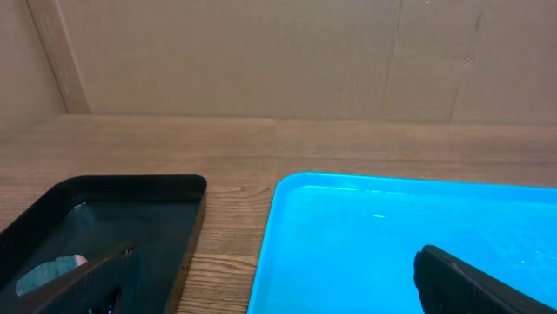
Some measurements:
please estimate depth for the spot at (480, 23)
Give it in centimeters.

51.1 cm

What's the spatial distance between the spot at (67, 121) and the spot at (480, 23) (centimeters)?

86.7 cm

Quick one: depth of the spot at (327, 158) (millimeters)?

474 mm

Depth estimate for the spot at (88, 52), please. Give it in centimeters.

60.9 cm

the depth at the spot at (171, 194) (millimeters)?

367 mm

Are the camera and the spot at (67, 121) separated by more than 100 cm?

no

